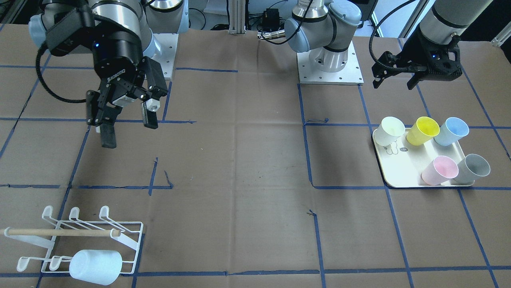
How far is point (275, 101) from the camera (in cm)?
103.0
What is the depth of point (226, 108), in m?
1.00
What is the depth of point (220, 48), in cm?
115.2
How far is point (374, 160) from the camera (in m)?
0.92
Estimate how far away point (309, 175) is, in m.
0.89
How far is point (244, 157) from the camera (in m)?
0.90
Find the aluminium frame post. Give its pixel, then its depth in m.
(236, 8), 1.090 m
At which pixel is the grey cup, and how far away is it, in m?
(472, 167), 0.880 m
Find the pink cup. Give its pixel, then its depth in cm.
(443, 169), 87.3 cm
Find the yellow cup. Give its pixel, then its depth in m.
(424, 129), 0.937 m
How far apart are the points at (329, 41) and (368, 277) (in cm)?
74.3
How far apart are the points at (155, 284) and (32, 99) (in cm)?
79.3
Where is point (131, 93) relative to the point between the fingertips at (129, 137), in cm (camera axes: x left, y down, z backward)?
-0.2, -6.6, -0.2
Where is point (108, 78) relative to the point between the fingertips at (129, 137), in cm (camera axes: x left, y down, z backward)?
4.4, -9.5, -2.3
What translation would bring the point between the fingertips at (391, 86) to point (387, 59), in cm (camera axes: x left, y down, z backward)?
5.8, -3.6, 10.0
